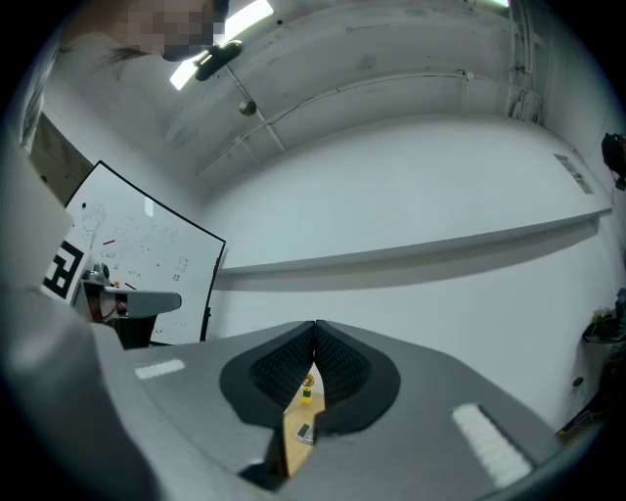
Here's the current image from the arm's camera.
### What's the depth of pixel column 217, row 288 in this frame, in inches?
49.1 inches

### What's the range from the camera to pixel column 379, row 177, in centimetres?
85.7 centimetres

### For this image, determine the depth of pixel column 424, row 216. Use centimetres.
63.0 centimetres

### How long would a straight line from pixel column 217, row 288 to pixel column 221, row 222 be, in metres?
0.719 metres

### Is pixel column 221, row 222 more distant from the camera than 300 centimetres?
no

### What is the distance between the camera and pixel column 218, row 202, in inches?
72.8 inches

